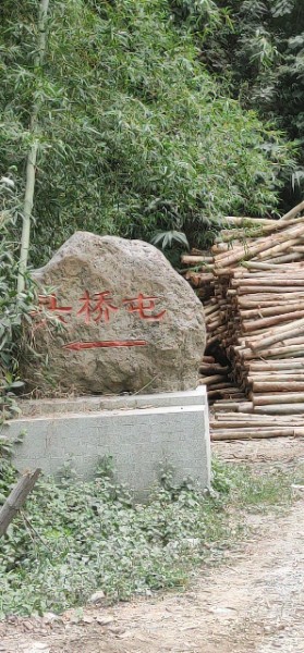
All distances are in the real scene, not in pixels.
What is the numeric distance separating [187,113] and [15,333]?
296 centimetres

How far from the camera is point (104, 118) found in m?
8.10

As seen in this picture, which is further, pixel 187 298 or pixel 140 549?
pixel 187 298

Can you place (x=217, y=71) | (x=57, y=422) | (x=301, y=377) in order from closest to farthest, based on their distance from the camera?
(x=57, y=422) < (x=301, y=377) < (x=217, y=71)

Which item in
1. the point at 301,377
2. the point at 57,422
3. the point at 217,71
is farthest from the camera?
the point at 217,71

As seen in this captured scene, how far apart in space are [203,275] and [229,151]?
10.1 feet

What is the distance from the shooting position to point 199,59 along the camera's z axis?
1487 centimetres

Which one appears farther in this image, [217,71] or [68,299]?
[217,71]

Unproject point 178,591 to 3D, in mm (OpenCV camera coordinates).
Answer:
(135, 1366, 5020)

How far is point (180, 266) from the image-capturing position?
12.8 meters

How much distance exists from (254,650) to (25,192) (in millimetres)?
4327

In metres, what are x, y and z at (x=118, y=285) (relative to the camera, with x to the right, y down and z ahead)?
(-0.24, -0.29, 6.96)

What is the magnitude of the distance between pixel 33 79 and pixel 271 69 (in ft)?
28.1

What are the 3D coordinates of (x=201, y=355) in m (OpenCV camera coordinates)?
(0.36, 0.21, 7.09)

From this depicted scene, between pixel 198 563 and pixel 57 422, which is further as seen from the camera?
pixel 57 422

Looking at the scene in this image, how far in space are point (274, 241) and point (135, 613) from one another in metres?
7.67

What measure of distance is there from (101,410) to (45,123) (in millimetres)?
2450

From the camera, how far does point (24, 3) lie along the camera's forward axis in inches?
313

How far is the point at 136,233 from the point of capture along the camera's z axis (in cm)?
1208

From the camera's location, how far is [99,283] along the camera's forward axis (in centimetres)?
695

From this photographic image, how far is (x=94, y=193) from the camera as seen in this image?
8930 millimetres

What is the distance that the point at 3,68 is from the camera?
749cm

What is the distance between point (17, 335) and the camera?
6.82 m
